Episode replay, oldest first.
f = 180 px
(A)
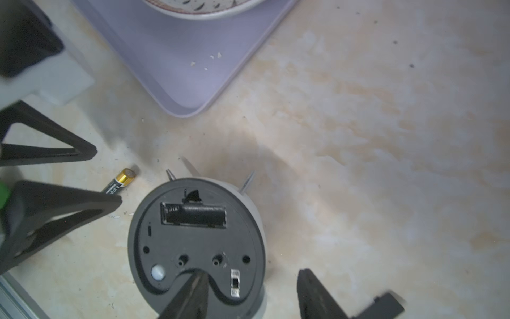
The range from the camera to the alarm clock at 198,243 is 14.0 centimeters.
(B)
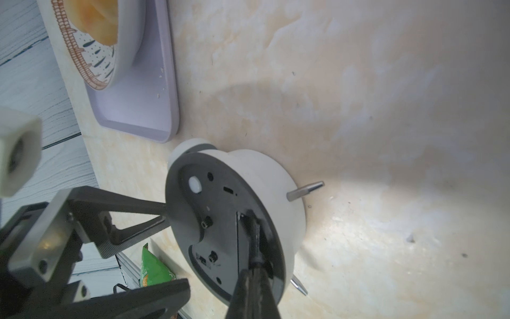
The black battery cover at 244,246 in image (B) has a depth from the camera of 10.6 centimeters.
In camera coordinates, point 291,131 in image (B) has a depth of 12.9 centimeters.
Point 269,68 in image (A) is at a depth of 17.2 centimeters.
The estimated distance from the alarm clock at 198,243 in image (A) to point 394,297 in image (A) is 18.5 centimeters.
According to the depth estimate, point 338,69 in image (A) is 16.0 centimeters from the camera.
